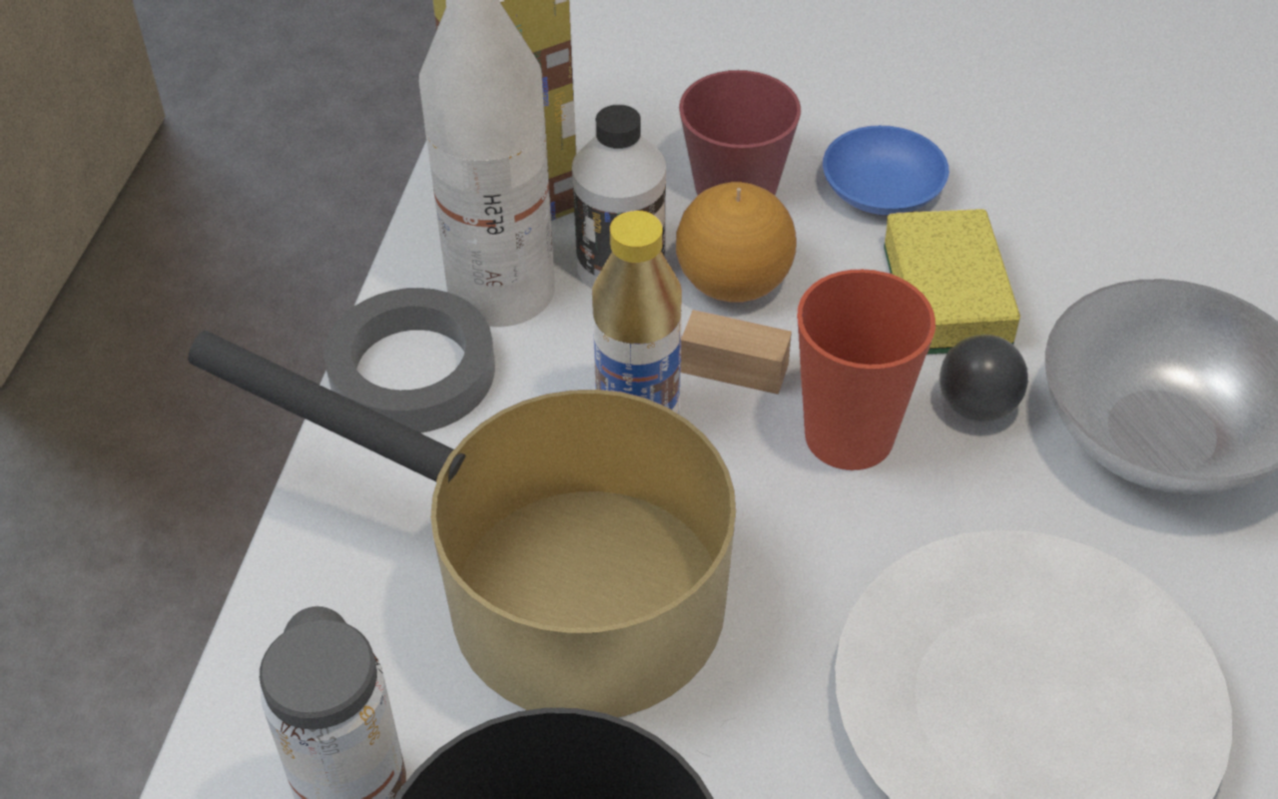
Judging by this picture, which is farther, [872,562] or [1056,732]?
[872,562]

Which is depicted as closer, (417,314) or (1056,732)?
(1056,732)

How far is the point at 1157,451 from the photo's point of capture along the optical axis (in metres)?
1.05

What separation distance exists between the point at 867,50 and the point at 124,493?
1.20 meters

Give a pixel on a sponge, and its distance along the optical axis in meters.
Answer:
[955, 273], 1.114 meters

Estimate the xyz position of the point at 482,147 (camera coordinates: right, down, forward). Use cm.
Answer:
(-9.7, -15.6, 100.7)

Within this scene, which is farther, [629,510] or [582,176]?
[582,176]

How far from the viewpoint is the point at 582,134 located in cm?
126.4

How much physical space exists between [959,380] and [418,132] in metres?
1.66

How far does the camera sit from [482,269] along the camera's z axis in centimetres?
108.7

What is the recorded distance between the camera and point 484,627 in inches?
34.78

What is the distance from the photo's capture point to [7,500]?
81.59 inches

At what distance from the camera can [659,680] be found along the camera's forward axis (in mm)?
913

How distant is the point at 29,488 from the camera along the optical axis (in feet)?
6.84

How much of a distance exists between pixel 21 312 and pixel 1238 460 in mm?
1708

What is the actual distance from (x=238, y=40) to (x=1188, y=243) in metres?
1.92

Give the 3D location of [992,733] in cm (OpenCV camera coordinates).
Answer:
(19.8, 18.7, 91.4)

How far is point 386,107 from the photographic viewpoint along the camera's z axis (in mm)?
2586
